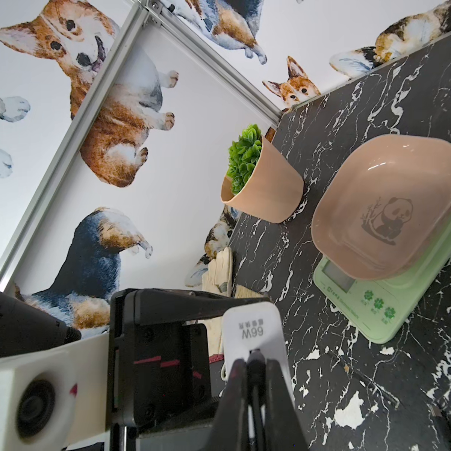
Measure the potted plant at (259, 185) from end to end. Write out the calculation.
Real span ≈ 16.3 cm
Endpoints: (228, 150), (287, 218)
Span in pixels = √((287 - 228)² + (218 - 150)²) = 90 px
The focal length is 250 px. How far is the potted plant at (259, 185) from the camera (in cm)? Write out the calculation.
Distance = focal length · real span / span in pixels = 250 · 16.3 / 90 = 45.3 cm
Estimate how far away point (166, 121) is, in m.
0.65
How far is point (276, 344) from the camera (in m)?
0.10
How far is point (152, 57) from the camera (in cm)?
62.3
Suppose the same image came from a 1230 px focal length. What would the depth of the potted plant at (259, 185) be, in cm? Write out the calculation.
Distance = focal length · real span / span in pixels = 1230 · 16.3 / 90 = 222.8 cm
